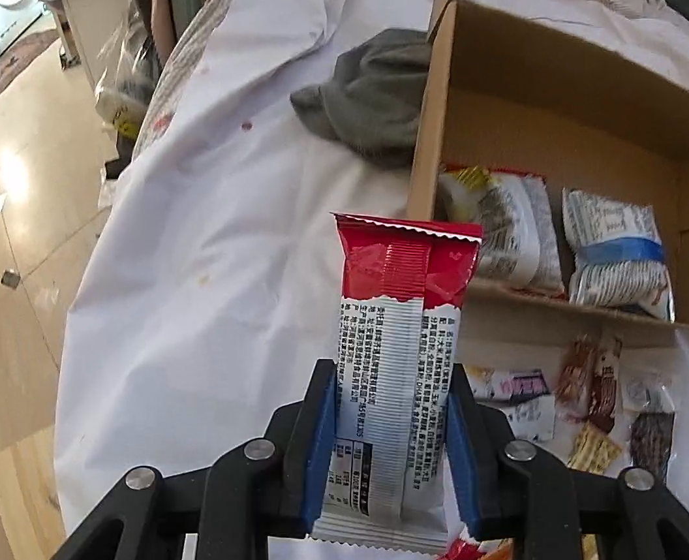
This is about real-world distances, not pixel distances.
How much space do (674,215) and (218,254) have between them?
16.30 inches

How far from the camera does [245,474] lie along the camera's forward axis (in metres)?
0.070

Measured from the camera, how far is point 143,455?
209mm

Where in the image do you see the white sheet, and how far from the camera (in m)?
(229, 246), 0.289 m

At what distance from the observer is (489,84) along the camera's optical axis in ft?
0.935

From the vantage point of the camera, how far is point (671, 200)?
0.956ft

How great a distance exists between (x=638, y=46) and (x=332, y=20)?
1.998 feet

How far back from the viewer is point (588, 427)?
0.227 m

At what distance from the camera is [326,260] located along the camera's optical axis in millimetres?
288

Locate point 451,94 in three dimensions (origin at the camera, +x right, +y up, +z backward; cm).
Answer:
(8.6, 15.4, -30.1)

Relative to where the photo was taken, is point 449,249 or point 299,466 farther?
point 449,249

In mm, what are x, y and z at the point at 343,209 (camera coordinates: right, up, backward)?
(-1, 54, -309)

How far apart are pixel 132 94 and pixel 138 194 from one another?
40.9 centimetres

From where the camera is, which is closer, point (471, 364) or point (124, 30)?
point (471, 364)

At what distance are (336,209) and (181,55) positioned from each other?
11.27 inches

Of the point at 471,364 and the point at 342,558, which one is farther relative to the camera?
the point at 471,364

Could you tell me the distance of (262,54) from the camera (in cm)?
38.0

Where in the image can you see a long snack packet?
(402, 370)

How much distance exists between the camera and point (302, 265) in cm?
28.4
